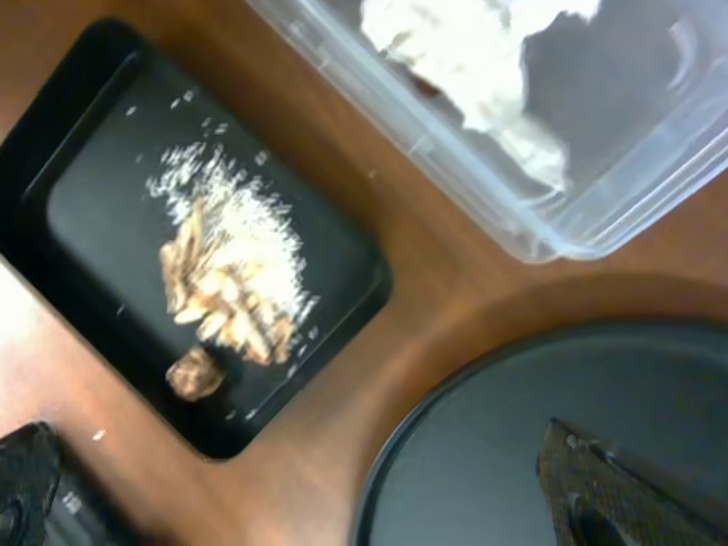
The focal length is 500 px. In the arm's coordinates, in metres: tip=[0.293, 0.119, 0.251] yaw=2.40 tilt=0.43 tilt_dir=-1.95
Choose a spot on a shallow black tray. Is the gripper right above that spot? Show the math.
Shallow black tray: at (9, 165)
Spot straight below the gripper: (361, 301)
Offset right in the picture ~ -0.257 m
Offset up in the picture ~ 0.095 m
Picture right, in the arm's axes = (cos(yaw), sin(yaw)) = (cos(2.40), sin(2.40)) = (-0.737, 0.675)
Picture up, in the arm's axes = (-sin(yaw), cos(yaw)) = (-0.675, -0.737)
Move = offset right * picture right + offset up * picture up = -0.257 * (-0.737, 0.675) + 0.095 * (-0.675, -0.737) = (0.125, -0.243) m
Target = tip + move = (0.293, 0.119) + (0.125, -0.243) = (0.418, -0.124) m
Length of the move = sqrt(0.125**2 + (-0.243)**2) = 0.273 m
Lined up (within 0.02 m)? 0.273 >= 0.02, so no
